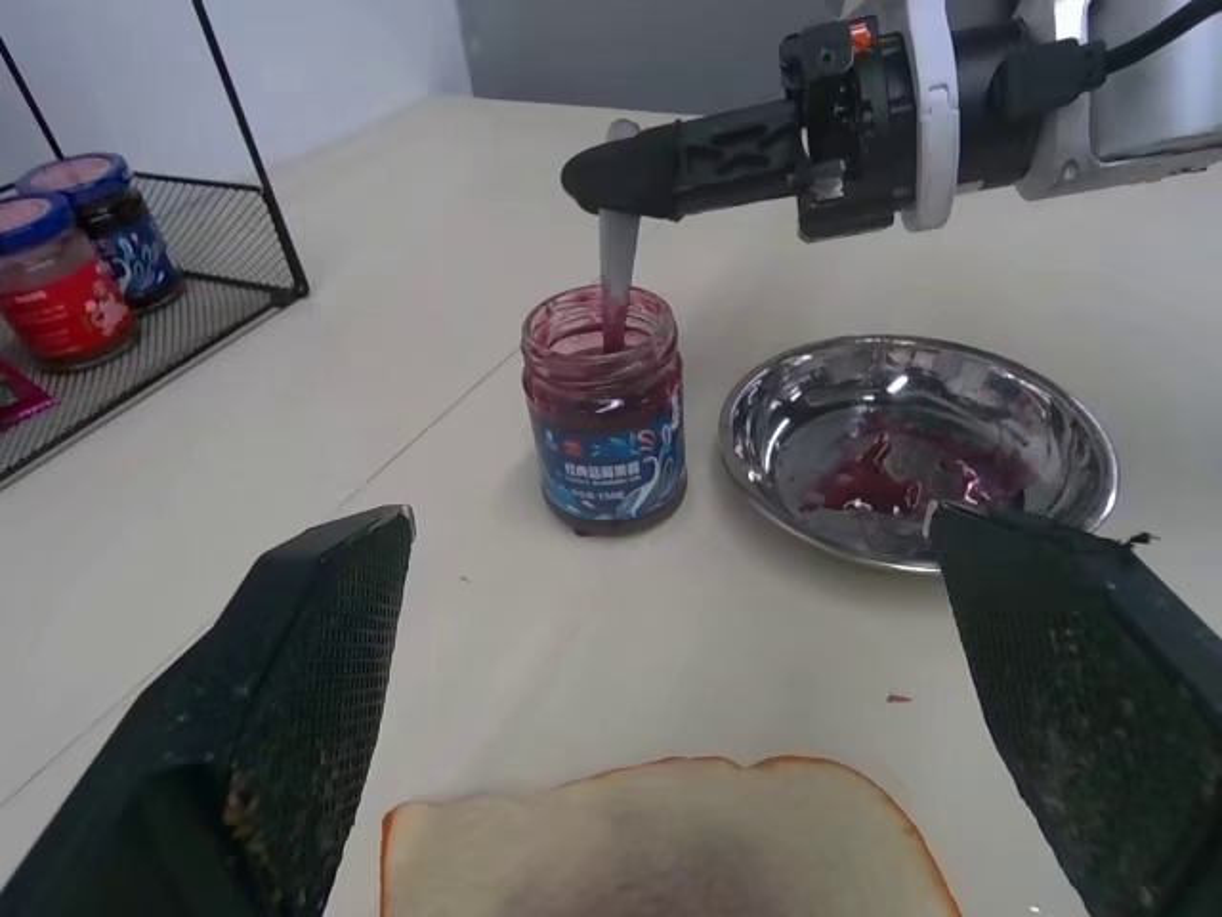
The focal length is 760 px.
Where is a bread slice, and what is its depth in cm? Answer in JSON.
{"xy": [676, 835], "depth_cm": 18.9}
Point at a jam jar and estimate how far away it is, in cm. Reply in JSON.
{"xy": [604, 409], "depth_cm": 24.2}
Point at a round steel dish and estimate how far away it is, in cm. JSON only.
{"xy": [923, 419], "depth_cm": 30.9}
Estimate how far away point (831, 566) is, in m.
0.26
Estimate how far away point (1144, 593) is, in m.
0.07
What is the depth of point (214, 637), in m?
0.07
